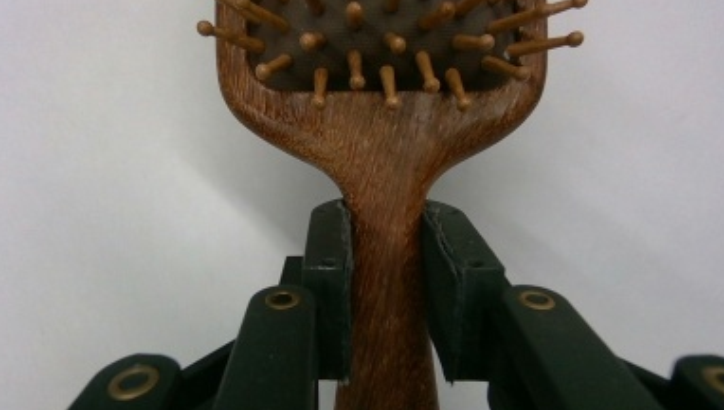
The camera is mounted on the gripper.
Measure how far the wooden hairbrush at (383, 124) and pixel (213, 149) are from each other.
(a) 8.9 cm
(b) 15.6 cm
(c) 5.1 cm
(a)
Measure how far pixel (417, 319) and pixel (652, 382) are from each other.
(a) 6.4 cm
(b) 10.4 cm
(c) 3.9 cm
(c)
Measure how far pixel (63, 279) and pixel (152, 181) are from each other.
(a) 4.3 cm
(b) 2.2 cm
(a)
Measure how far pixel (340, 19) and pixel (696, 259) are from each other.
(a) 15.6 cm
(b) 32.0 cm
(a)
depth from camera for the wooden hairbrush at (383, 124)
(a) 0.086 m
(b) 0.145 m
(a)
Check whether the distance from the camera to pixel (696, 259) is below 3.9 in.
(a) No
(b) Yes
(a)
